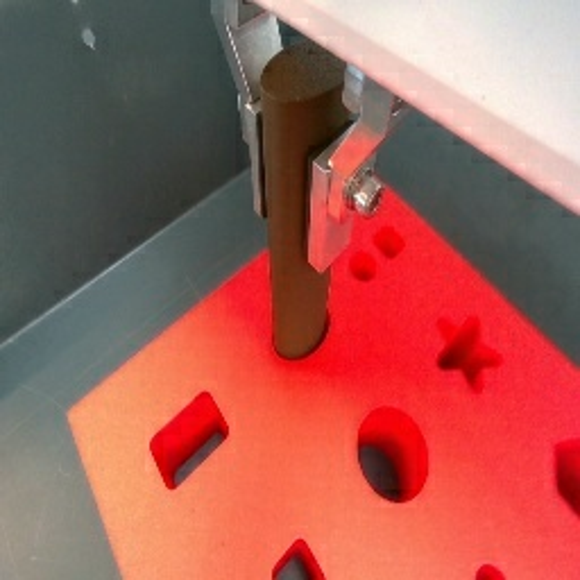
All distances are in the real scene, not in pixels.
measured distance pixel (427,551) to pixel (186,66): 10.7 inches
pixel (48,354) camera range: 9.7 inches
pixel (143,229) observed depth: 11.2 inches
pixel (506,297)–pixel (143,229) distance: 11.3 inches
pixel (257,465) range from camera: 6.7 inches
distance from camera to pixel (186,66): 10.2 inches
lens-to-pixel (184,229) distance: 11.8 inches
